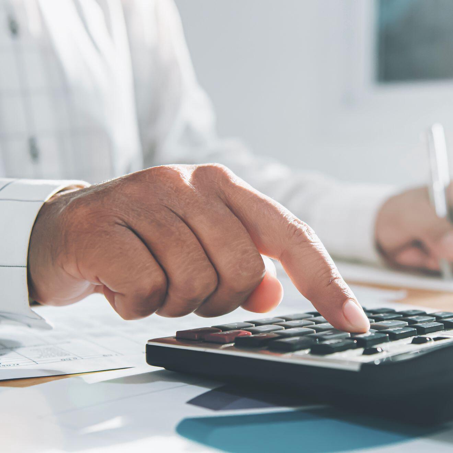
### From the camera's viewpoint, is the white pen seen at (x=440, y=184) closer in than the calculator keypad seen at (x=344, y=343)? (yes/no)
no

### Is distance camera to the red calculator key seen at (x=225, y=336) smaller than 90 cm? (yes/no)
yes

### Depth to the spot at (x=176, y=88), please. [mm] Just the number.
921

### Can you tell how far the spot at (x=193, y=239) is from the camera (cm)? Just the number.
43.1

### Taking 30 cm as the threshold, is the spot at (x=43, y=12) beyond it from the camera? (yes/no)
yes

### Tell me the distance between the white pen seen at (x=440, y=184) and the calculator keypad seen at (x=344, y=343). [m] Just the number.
0.361

